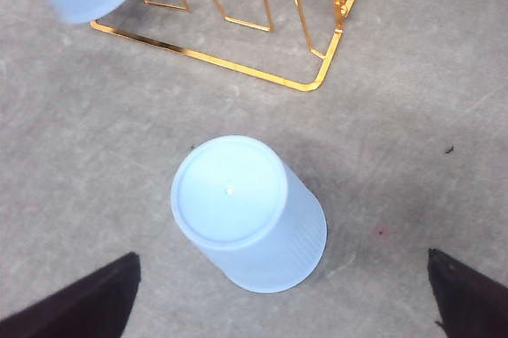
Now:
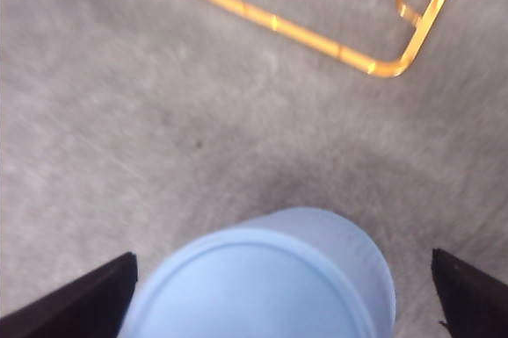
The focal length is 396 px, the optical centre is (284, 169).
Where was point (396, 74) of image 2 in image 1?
[314, 89]
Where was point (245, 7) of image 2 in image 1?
[215, 59]
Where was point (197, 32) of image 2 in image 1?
[184, 77]
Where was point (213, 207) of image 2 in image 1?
hidden
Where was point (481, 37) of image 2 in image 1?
[362, 62]
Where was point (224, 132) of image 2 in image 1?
[208, 136]
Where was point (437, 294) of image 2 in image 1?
on the gripper
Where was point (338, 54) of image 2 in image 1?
[277, 81]
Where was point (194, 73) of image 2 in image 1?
[185, 102]
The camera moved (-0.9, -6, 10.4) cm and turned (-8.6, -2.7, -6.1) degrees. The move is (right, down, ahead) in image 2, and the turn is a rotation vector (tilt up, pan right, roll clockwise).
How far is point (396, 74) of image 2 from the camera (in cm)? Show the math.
In image 1: (314, 89)
Lens distortion: small
Corrected for the turn = (314, 89) rotated by (8.6, 2.7, 6.1) degrees = (347, 29)
Disparity in x = 347 - 396 = -49 px
Pixels from centre = 347 - 284 = 63 px
Depth = (focal length × move right - pixels from centre × move ahead) / disparity = (396 × (-0.9) - 63 × 10.4) / (-49) = (-356.4 - 655.2) / (-49) = -1011.6 / (-49) = 20.6 cm
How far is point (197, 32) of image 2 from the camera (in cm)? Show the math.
In image 1: (184, 77)
Lens distortion: small
Corrected for the turn = (184, 77) rotated by (8.6, 2.7, 6.1) degrees = (213, 3)
Disparity in y = 3 - 32 = -29 px
Pixels from centre = 3 - 169 = -166 px
Depth = (focal length × move down - pixels from centre × move ahead) / disparity = (396 × (-6) - (-166) × 10.4) / (-29) = (-2376 - (-1726.4)) / (-29) = -649.6 / (-29) = 22.4 cm
